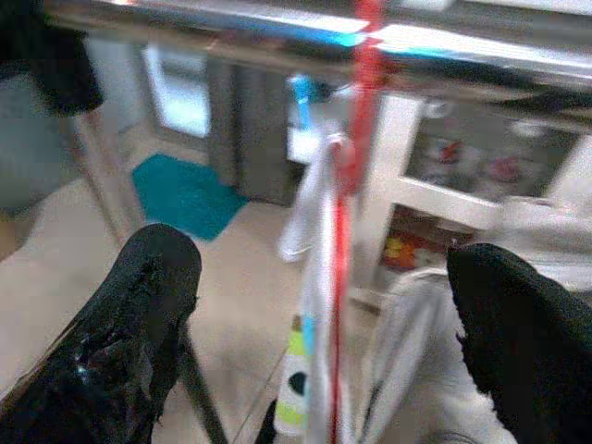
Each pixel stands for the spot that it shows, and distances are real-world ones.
Going straight from the spot at pixel (390, 137) to the spot at pixel (472, 351) covers 25.2 in.
Checking the spot at pixel (273, 114) against the spot at pixel (472, 351), the farther from the camera turns out to be the spot at pixel (273, 114).
The spot at pixel (248, 124) is farther from the camera than the spot at pixel (444, 179) by 13.5 in.
